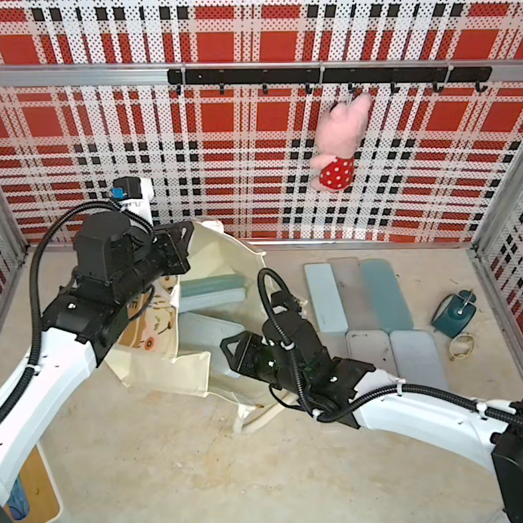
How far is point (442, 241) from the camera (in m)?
1.265
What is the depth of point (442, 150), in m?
1.083
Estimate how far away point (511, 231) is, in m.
1.164
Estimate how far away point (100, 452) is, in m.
0.911
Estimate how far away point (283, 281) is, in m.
0.732
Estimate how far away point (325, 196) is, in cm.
120.5
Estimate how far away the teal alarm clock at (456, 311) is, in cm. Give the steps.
Edges: (438, 329), (474, 293)
Physical size ≈ 10.5 cm
Apparent size = √((474 - 438)² + (329 - 293)²) = 51 px
Focal length ≈ 490 px
Distance = focal length × physical size / apparent size = 490 × 10.5 / 51 = 100.9 cm
